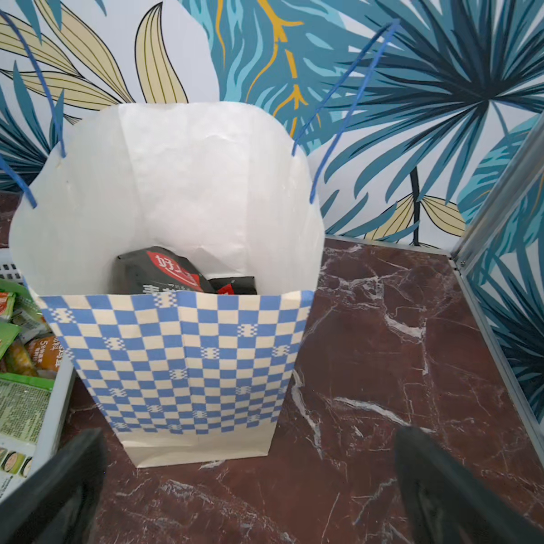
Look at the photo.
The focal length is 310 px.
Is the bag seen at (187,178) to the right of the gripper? no
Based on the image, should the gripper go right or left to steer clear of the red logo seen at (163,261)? right
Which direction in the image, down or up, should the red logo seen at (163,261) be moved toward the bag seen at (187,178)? up
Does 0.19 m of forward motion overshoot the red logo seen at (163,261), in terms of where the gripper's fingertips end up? no
